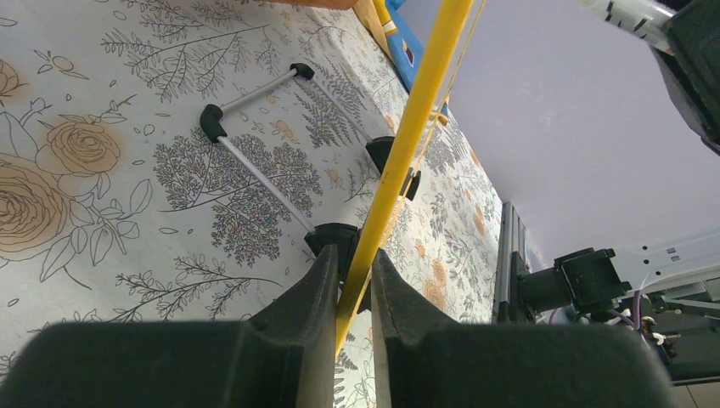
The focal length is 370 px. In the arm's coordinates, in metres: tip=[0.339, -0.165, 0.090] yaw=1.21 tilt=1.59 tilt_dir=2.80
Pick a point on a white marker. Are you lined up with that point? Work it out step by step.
White marker: at (638, 16)
Going straight down, the gripper lands at: (233, 317)
Offset right in the image ≈ 0.004 m
Offset up in the image ≈ 0.040 m
Image right, in the arm's axes = (cos(yaw), sin(yaw)) = (cos(1.21), sin(1.21)) = (0.353, 0.936)
Image up, in the arm's axes = (-sin(yaw), cos(yaw)) = (-0.936, 0.353)
Move = offset right × image right + offset up × image up = 0.004 × (0.353, 0.936) + 0.040 × (-0.936, 0.353) = (-0.036, 0.018) m
Target = tip + move = (0.339, -0.165) + (-0.036, 0.018) = (0.303, -0.147) m
Distance to move = √((-0.036)² + 0.018²) = 0.040 m
Lined up (within 0.02 m)? 0.040 ≥ 0.02, so no
